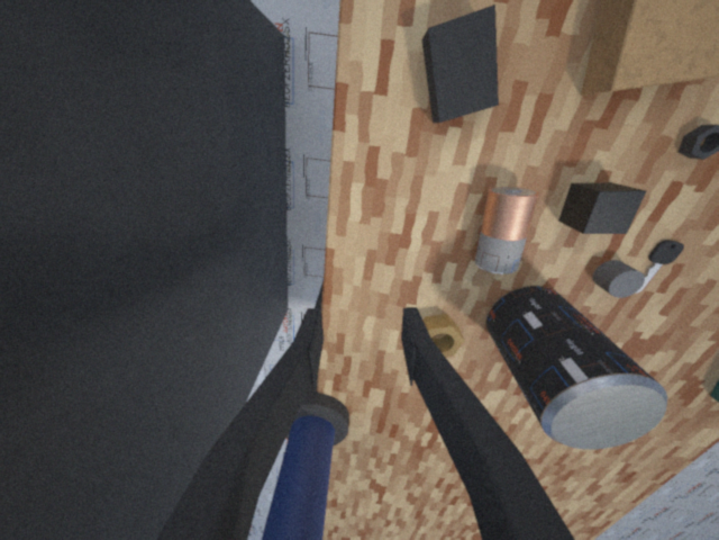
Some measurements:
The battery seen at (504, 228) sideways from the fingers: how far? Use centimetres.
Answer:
right: 10.5 centimetres
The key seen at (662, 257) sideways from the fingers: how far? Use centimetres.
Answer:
right: 25.8 centimetres
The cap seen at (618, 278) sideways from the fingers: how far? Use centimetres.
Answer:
right: 21.4 centimetres
